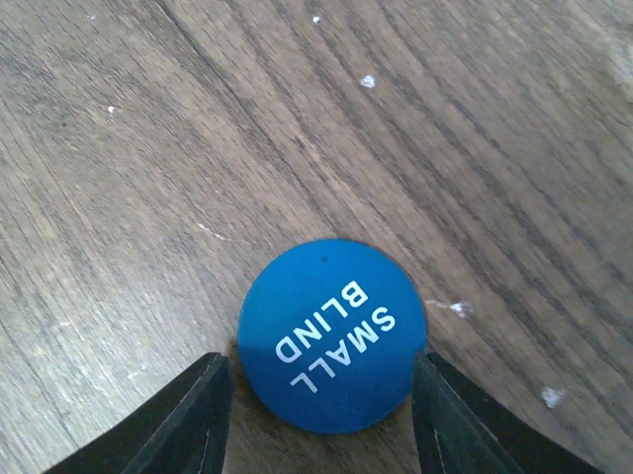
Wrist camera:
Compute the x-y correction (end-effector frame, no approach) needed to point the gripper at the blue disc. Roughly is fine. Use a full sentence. To center the blue disc on the tool axis, the gripper moves 0 centimeters right and 1 centimeter up.
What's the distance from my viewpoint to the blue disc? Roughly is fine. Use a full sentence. The blue disc lies at roughly 9 centimeters from the camera.
